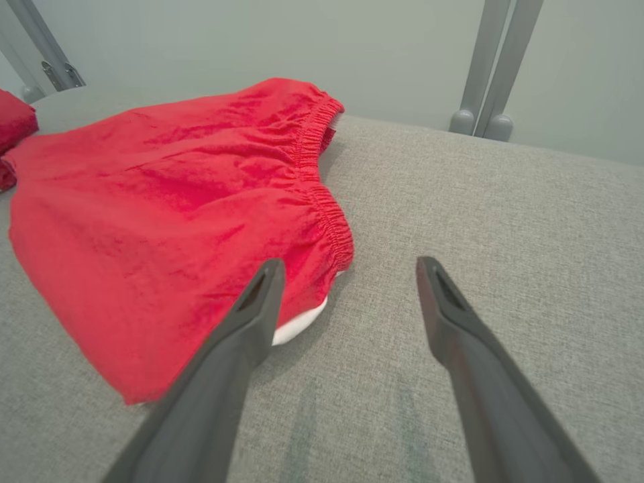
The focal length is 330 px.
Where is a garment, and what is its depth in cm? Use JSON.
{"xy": [172, 193], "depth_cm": 22.6}
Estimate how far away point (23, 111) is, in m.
0.29
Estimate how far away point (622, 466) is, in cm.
15.2
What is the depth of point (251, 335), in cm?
8.1
